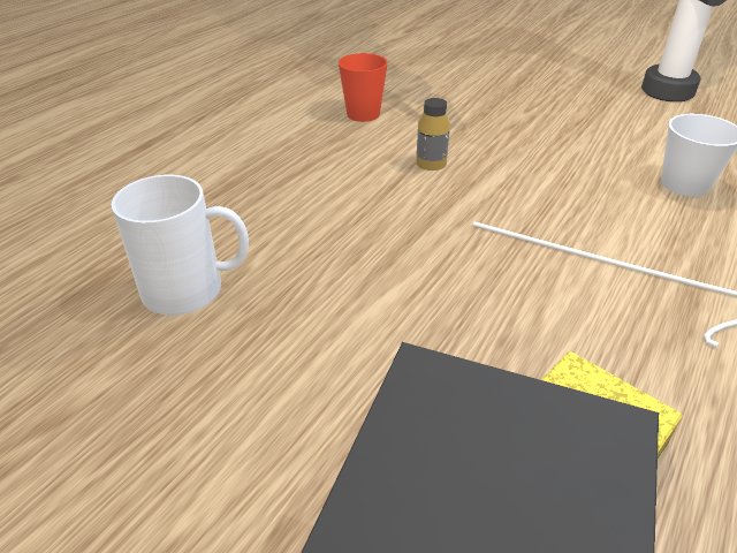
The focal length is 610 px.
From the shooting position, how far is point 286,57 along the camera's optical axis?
118.0 cm

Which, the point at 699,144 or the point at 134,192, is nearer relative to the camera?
the point at 134,192

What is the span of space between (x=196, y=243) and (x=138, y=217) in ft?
0.27

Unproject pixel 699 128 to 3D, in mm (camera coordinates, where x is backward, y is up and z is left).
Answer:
(-808, 195, -436)

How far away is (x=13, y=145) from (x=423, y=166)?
605mm

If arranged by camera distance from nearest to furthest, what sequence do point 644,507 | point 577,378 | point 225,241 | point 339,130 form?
1. point 644,507
2. point 577,378
3. point 225,241
4. point 339,130

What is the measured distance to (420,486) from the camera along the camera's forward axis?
0.31m

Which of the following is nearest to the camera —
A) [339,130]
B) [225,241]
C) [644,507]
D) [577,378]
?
[644,507]

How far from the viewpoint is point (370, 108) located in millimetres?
950

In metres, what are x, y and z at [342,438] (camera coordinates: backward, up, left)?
(-0.512, -0.135, 0.022)

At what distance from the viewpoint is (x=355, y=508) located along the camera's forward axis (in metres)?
0.30

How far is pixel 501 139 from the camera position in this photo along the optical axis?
0.92 meters

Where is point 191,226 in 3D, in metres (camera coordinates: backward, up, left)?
(-0.578, 0.047, 0.166)

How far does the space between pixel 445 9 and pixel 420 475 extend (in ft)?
4.31

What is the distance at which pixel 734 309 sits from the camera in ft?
2.07

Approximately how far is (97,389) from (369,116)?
59.2 centimetres

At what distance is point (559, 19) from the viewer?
4.443 feet

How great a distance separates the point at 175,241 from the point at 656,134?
73.8 cm

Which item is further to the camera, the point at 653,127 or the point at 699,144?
the point at 653,127

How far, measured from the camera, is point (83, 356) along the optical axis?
58.3 cm

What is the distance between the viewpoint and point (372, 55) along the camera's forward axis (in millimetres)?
956

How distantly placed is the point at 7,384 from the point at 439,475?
1.440 ft

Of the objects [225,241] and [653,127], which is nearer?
[225,241]
